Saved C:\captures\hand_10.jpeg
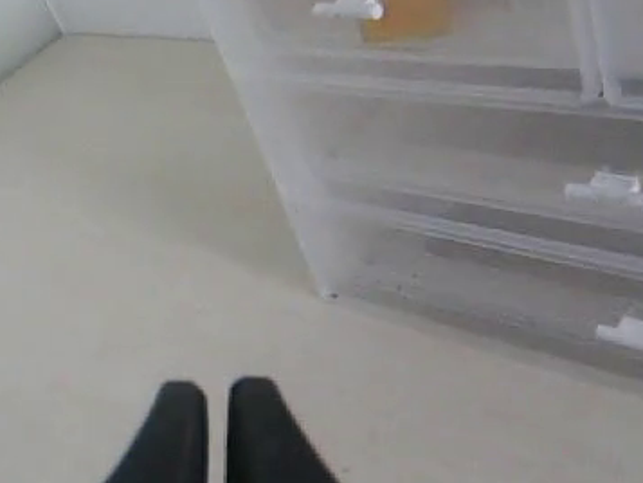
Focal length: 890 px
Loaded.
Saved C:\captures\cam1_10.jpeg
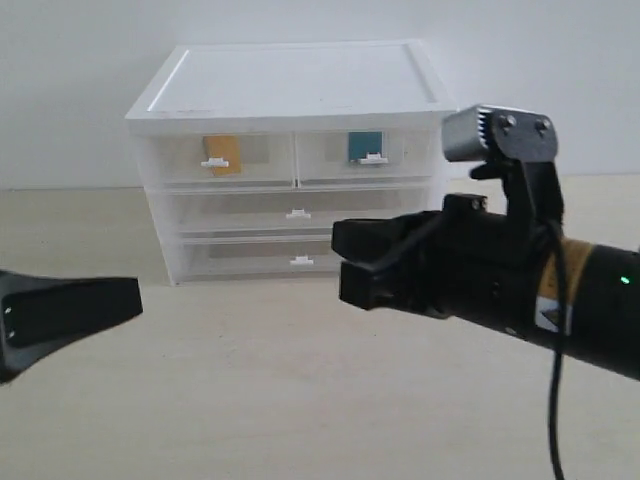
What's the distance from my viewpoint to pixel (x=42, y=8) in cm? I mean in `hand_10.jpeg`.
The range from the camera to pixel (x=42, y=8) is 97.5 cm.
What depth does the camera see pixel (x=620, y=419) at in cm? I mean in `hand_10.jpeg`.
The distance between the lens and pixel (x=620, y=419) is 38.7 cm.
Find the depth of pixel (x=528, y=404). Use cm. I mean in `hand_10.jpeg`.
Along the camera's viewing axis, pixel (x=528, y=404) is 40.5 cm out.
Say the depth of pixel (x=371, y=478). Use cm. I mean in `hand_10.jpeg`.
From the lens, pixel (x=371, y=478) is about 39.9 cm away.
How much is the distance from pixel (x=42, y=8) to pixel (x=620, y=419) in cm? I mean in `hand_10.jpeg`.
Measured in 3D, the distance from pixel (x=42, y=8) to pixel (x=620, y=419) is 80.8 cm.
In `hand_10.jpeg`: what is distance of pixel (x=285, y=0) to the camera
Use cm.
Measured from the camera, pixel (x=285, y=0) is 36.4 cm away.
